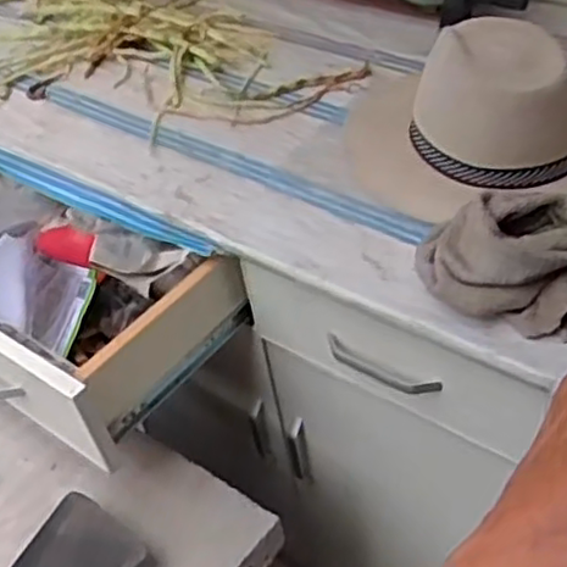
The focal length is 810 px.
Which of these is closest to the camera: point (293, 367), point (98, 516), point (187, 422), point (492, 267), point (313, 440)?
point (492, 267)

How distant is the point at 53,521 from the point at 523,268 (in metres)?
0.548

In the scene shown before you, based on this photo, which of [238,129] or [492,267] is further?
[238,129]

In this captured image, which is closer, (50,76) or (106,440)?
(106,440)

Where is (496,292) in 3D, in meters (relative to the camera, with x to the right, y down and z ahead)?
(0.183, 0.007, 0.686)

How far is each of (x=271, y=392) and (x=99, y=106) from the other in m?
0.436

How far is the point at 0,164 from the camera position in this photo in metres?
1.069

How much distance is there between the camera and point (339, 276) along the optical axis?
787 mm

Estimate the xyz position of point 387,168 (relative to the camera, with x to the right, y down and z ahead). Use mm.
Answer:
(113, -124, 882)

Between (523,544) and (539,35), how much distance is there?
74.9 cm

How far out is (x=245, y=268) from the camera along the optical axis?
0.886 meters

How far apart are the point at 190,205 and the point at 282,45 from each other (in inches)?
13.25

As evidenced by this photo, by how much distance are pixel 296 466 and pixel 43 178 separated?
0.510 meters

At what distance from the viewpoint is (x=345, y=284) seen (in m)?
0.780

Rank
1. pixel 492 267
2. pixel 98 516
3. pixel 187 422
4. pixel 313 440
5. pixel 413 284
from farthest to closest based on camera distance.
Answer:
pixel 187 422
pixel 313 440
pixel 98 516
pixel 413 284
pixel 492 267

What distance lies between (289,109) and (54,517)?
21.64 inches

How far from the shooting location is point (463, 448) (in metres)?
0.805

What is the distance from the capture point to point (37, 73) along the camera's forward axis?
115.8 cm

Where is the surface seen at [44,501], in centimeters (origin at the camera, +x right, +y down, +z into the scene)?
(-26.7, 24.5, 91.0)

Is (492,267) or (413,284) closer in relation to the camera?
(492,267)

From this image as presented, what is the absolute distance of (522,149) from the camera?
817 mm

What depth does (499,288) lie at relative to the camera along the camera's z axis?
2.246ft

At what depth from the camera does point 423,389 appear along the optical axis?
0.784m
